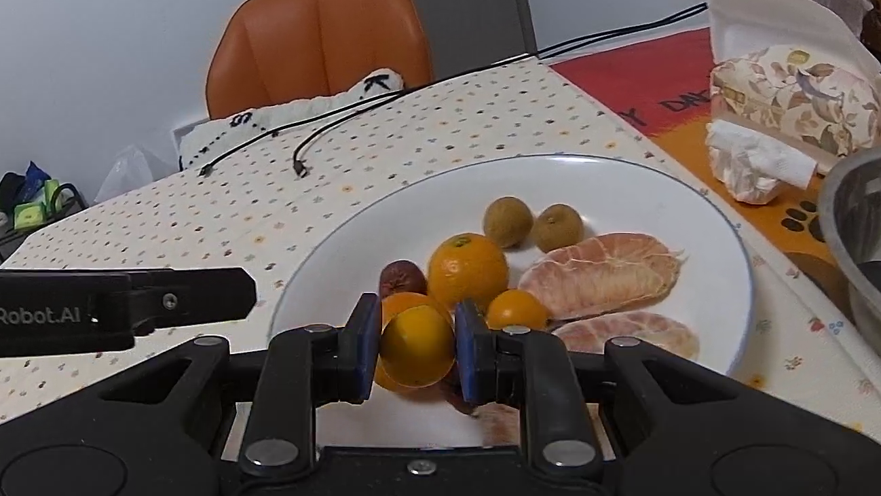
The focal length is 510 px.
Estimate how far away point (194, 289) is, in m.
0.136
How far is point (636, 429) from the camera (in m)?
0.067
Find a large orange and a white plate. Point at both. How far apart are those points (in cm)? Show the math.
Large orange: at (469, 268), depth ≈ 22.7 cm
White plate: at (620, 198), depth ≈ 25.3 cm
Gap across the image ≈ 8.8 cm
Depth gap = 25.3 − 22.7 = 2.6 cm
Distance = √(gap across the image² + depth gap²) = √(8.8² + 2.6²) = 9.2 cm
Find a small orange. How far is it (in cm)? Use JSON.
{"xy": [514, 308], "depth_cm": 20.7}
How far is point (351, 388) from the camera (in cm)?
9.4
